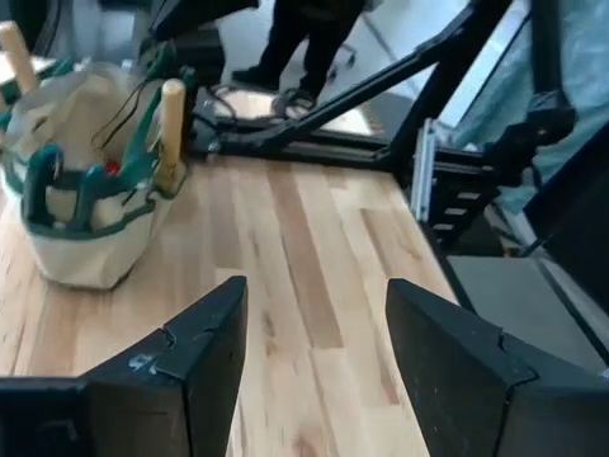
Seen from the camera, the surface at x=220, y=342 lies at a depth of 3 inches.
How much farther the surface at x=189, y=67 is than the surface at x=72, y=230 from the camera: 6 inches.
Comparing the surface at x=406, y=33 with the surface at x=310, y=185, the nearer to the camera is the surface at x=310, y=185.
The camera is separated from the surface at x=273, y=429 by 14 inches.
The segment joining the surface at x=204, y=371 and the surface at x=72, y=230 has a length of 12 inches.
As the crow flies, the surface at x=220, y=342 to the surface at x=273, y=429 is 13 inches.
